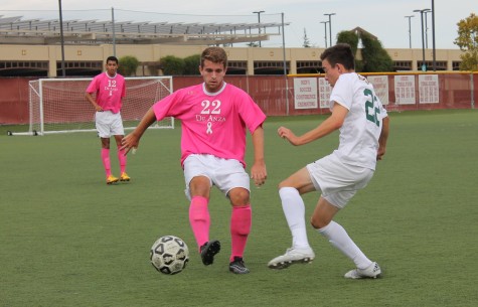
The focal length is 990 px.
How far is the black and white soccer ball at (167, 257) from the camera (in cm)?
686.7
